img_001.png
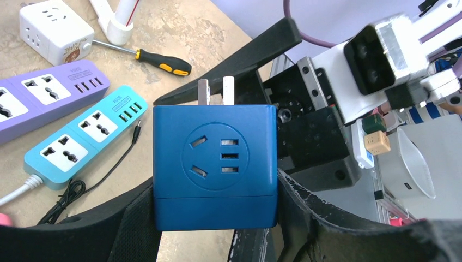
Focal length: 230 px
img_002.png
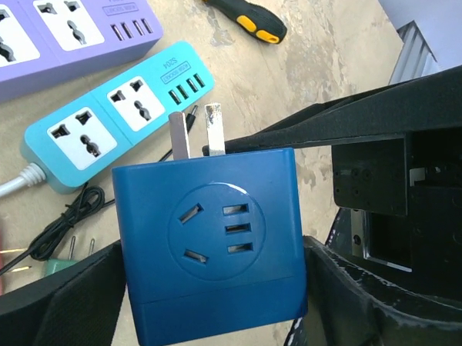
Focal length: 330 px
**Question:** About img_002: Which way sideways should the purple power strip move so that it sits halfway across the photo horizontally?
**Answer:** Right.

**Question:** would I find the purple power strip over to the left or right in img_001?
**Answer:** Left.

